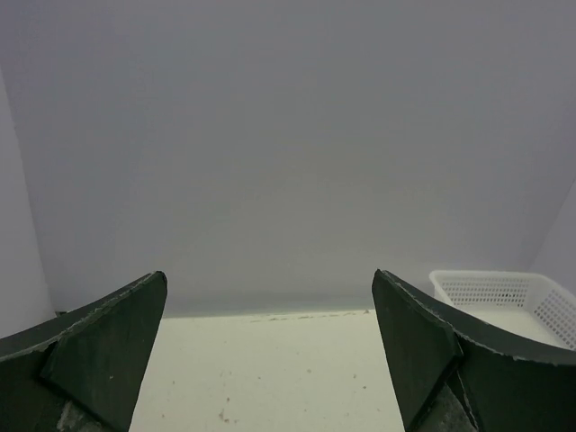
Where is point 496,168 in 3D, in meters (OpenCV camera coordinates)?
(0.453, -0.112, 0.779)

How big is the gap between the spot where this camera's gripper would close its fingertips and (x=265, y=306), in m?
0.71

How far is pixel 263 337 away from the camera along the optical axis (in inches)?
29.07

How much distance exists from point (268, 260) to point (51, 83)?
502mm

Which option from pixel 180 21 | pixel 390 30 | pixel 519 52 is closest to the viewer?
pixel 180 21

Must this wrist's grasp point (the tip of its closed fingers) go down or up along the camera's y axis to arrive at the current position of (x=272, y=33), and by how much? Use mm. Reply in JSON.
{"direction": "up", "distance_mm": 324}

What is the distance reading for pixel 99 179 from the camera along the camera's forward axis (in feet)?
2.06

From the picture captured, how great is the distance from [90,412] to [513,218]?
0.98 metres

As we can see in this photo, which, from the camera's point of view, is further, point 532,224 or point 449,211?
point 532,224

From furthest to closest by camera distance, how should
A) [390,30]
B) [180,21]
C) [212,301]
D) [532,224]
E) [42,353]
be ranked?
[532,224]
[212,301]
[390,30]
[180,21]
[42,353]

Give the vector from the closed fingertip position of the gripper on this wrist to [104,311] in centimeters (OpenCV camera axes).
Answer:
(-4.5, 0.2, -5.0)

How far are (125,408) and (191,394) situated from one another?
1.854 ft

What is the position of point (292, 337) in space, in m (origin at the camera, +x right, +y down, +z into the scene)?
(-0.004, 0.254, 0.748)

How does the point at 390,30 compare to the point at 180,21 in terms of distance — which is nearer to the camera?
the point at 180,21

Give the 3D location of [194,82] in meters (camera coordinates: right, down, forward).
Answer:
(-0.164, -0.227, 0.579)

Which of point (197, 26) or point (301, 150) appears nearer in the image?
point (197, 26)

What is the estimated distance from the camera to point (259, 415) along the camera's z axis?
0.59m

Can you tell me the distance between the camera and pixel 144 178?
64.2 centimetres

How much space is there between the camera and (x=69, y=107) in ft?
1.85

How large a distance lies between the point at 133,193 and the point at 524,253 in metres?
0.97

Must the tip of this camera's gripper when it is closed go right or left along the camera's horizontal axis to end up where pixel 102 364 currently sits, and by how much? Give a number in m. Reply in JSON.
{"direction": "left", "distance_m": 0.044}

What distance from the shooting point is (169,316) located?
778 mm

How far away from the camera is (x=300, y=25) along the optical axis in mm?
565

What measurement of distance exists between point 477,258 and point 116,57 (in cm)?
90.6

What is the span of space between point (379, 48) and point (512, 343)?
2.056 ft

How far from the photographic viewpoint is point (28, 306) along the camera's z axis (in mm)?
633

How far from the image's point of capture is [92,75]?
548 mm
